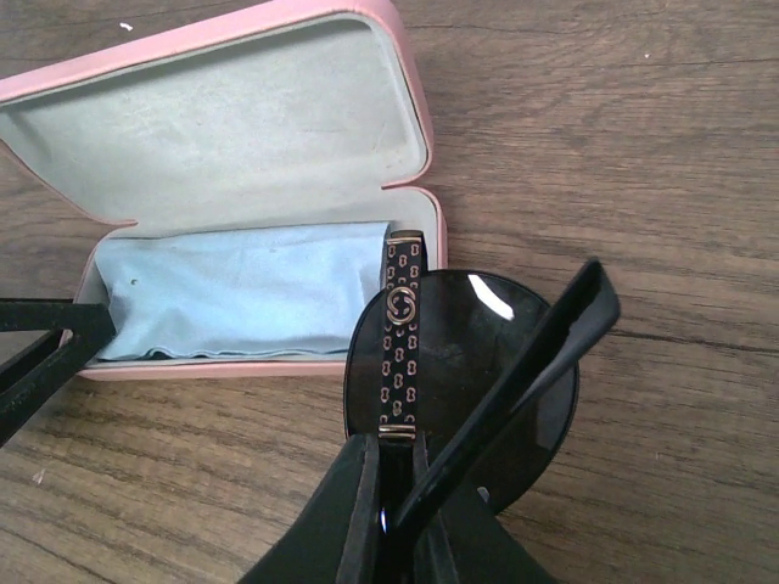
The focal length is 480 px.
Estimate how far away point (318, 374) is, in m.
0.18
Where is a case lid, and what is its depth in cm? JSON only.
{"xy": [265, 108], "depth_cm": 15.8}
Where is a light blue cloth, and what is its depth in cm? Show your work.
Location: (280, 291)
Edge pixels: (239, 231), (246, 354)
Span in the image = sqrt((246 - 239)^2 + (354 - 231)^2) = 123 px
Real span: about 5.2 cm
Depth = focal length * real span / span in the image = 480 * 5.2 / 123 = 20.3 cm
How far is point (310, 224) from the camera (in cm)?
19.2
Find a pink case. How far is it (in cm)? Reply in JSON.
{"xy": [261, 24], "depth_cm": 12.9}
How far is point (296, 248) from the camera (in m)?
0.19
